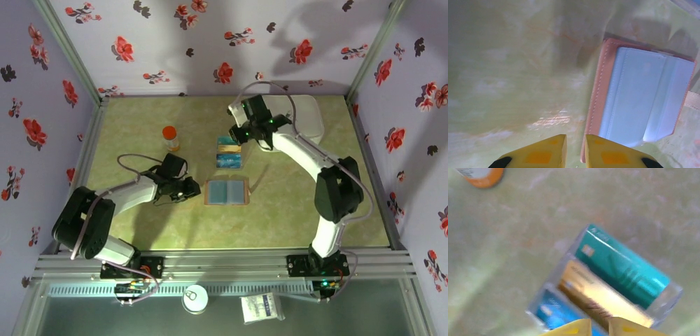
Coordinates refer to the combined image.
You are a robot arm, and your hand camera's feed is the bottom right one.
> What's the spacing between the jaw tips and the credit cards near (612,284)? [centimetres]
12.3 centimetres
